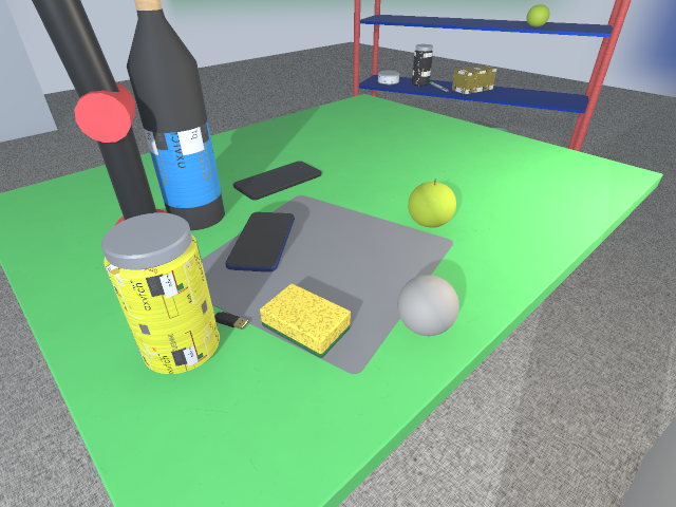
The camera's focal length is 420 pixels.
**Question:** Which of these is closer to the viewer: the ball at [428, 305] or the point at [528, 360]?
**Answer:** The ball at [428, 305].

**Question:** is the camera less than 130 centimeters away from the bottle at [174, 118]
Yes or no?
**Answer:** Yes.

**Question:** Is the point at [93, 356] nearer to the camera than the phone at [261, 242], or the other way round?
**Answer:** The point at [93, 356].

**Question:** In terms of distance from the camera, does the point at [297, 330] exceed the point at [307, 208]? Yes or no?
**Answer:** No.

**Question:** What is the depth value of the point at [141, 357] (centimetres)?
**Answer:** 44.9 centimeters.

**Question:** Depth estimate for the point at [127, 160], please. Measure in centimetres.
**Answer:** 54.3 centimeters.

**Question:** Need depth of the point at [433, 279] from the camera. Measure in centimetres.
**Answer:** 44.9 centimeters.

